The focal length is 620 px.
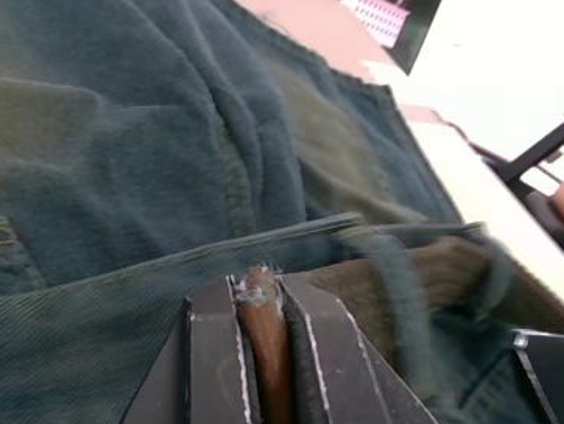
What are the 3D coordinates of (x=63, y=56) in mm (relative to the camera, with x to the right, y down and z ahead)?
(-88, -62, 244)

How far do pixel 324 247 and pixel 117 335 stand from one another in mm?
85

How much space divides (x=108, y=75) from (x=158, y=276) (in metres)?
0.12

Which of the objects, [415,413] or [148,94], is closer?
[415,413]

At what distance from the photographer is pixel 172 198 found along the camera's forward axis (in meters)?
0.23

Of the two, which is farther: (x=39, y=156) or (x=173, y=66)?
(x=173, y=66)

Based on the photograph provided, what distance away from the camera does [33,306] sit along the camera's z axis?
0.14 metres

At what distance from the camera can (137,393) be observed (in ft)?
0.22

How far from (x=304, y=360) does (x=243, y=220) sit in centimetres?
17.5

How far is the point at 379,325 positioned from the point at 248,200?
3.89 inches

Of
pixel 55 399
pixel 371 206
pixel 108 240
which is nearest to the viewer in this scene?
pixel 55 399

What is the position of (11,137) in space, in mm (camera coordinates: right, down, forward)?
(-85, -24, 189)

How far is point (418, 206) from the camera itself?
0.42 metres

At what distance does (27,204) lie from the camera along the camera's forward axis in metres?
0.17

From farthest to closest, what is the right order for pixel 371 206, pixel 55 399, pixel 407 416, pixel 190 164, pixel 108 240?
pixel 371 206 > pixel 190 164 > pixel 108 240 > pixel 55 399 > pixel 407 416

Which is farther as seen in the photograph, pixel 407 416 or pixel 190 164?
pixel 190 164

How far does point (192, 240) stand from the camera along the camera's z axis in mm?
216

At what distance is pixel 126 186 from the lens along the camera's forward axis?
0.693 feet

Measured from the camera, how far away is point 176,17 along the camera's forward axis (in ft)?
1.06

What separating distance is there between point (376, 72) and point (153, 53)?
40.5 cm

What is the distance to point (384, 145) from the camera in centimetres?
46.6

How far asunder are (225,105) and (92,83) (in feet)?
0.20

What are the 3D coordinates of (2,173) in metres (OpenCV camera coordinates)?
(-0.083, -0.012, 0.176)
